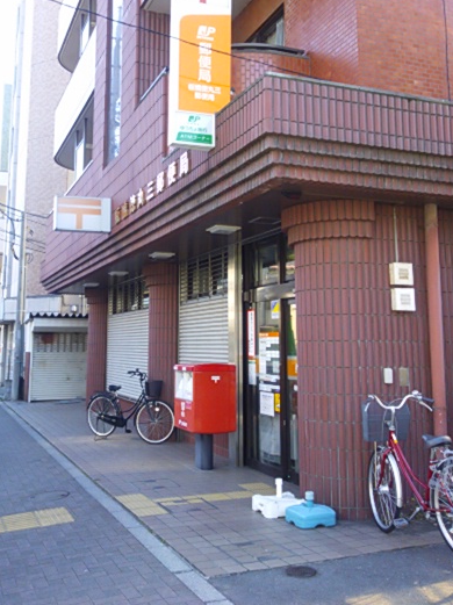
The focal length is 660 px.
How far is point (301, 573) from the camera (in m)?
5.262
